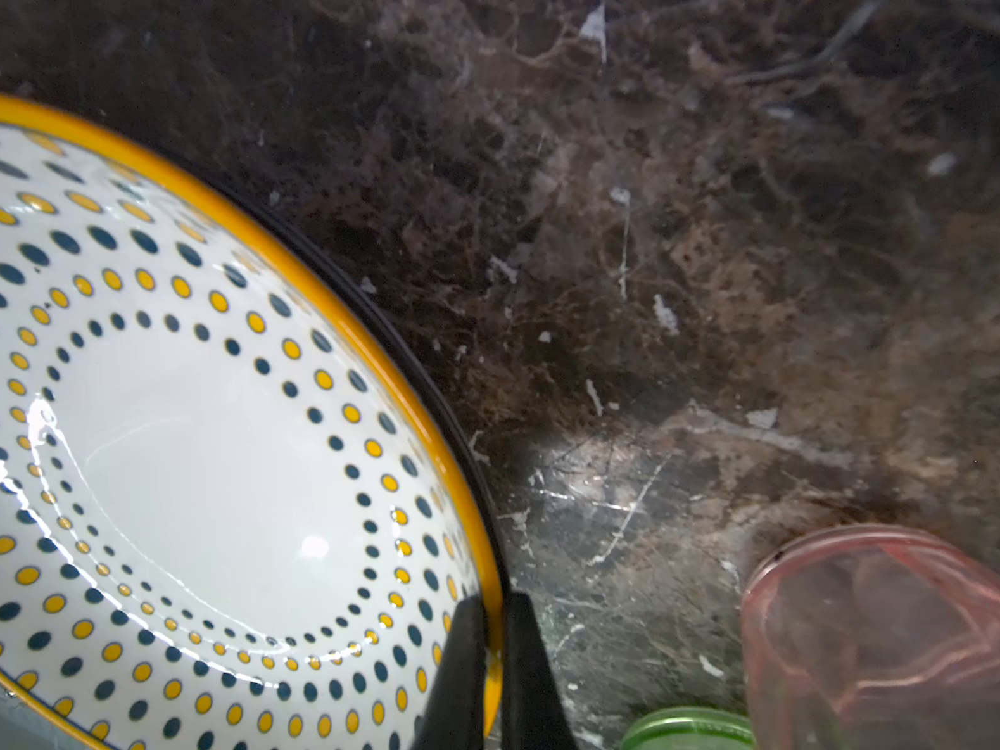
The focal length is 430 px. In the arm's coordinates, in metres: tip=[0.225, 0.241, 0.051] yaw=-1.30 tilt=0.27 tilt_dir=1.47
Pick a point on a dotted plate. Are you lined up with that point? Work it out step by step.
Dotted plate: at (175, 526)
Where the gripper would land: (525, 497)
Offset right in the picture ≈ -0.122 m
Offset up in the picture ≈ -0.020 m
Picture right, in the arm's axes = (cos(yaw), sin(yaw)) = (cos(-1.30), sin(-1.30)) = (0.267, -0.964)
Picture up, in the arm's axes = (-sin(yaw), cos(yaw)) = (0.964, 0.267)
Move = offset right × picture right + offset up × picture up = -0.122 × (0.267, -0.964) + (-0.020) × (0.964, 0.267) = (-0.052, 0.112) m
Goal = tip + move = (0.225, 0.241) + (-0.052, 0.112) = (0.173, 0.353) m
Distance to move = √((-0.052)² + 0.112²) = 0.123 m
Lined up (within 0.02 m)? 0.123 ≥ 0.02, so no
